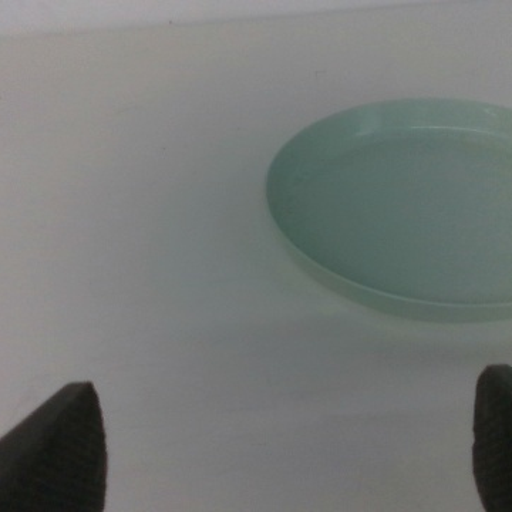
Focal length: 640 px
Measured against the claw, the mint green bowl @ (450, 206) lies right.
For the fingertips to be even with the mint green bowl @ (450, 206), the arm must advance 245 millimeters.
